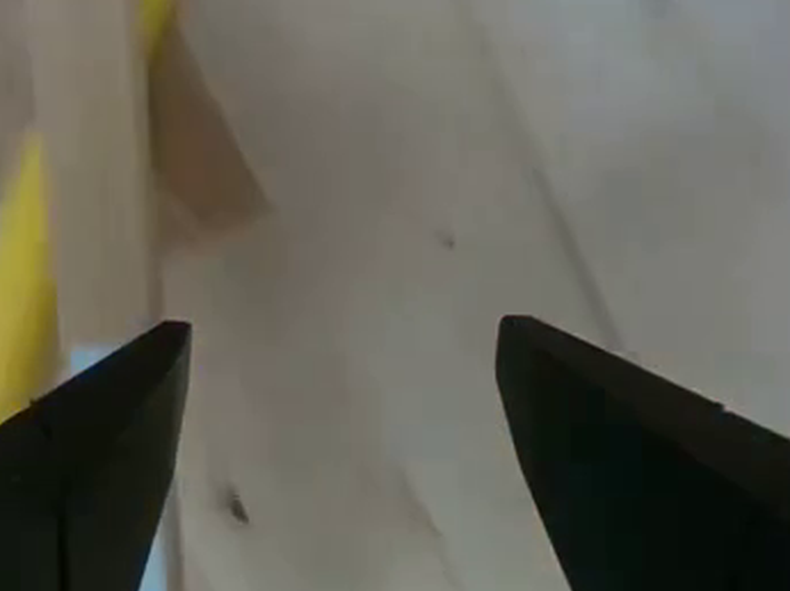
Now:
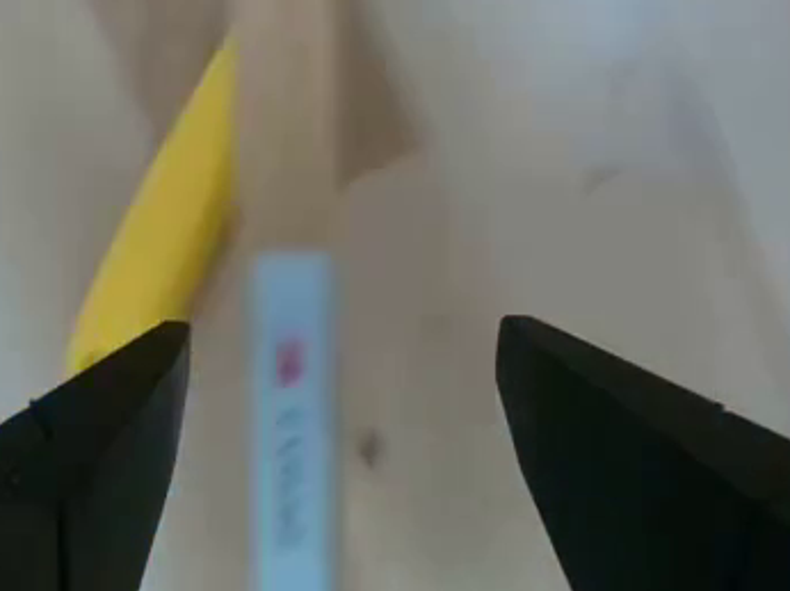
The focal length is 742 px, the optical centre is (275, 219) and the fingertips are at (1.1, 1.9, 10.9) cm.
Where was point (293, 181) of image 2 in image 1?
[110, 259]
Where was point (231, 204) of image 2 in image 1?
[52, 292]
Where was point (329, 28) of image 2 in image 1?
[139, 89]
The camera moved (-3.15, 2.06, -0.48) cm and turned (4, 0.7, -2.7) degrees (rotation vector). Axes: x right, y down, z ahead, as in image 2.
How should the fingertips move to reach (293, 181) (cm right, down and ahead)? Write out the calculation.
In image 1: (110, 259)
Lens distortion: small
Corrected for the turn = (110, 259) rotated by (-4, -0.7, 2.7) degrees = (97, 303)
Disparity in x = 97 - 293 = -196 px
Pixels from centre = 97 - 275 = -178 px
Depth = (focal length * move right - pixels from centre * move ahead) / disparity = (742 * (-3.15) - (-178) * (-0.48)) / (-196) = (-2337.3 - 85.44) / (-196) = -2422.74 / (-196) = 12.4 cm
Right of the camera = (x - centre x) * depth / focal length = (293 - 275) * 12.4 / 742 = 0.3 cm
Down from the camera = (y - centre y) * depth / focal length = (181 - 219) * 12.4 / 742 = -0.6 cm
From the fingertips = (right, down, depth) - fingertips = (0.3, -0.6, 12.4) - (1.1, 1.9, 10.9) = (-0.8, -2.5, 1.5) cm
Is that point where the fingertips would close? no
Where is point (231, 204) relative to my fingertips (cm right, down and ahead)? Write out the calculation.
In image 1: (52, 292)
Lens distortion: small
Corrected for the turn = (52, 292) rotated by (-4, -0.7, 2.7) degrees = (36, 334)
Disparity in x = 36 - 231 = -195 px
Pixels from centre = 36 - 275 = -239 px
Depth = (focal length * move right - pixels from centre * move ahead) / disparity = (742 * (-3.15) - (-239) * (-0.48)) / (-195) = (-2337.3 - 114.72) / (-195) = -2452.02 / (-195) = 12.6 cm
Right of the camera = (x - centre x) * depth / focal length = (231 - 275) * 12.6 / 742 = -0.7 cm
Down from the camera = (y - centre y) * depth / focal length = (204 - 219) * 12.6 / 742 = -0.3 cm
From the fingertips = (right, down, depth) - fingertips = (-0.7, -0.3, 12.6) - (1.1, 1.9, 10.9) = (-1.8, -2.2, 1.7) cm
Is that point where the fingertips would close? no
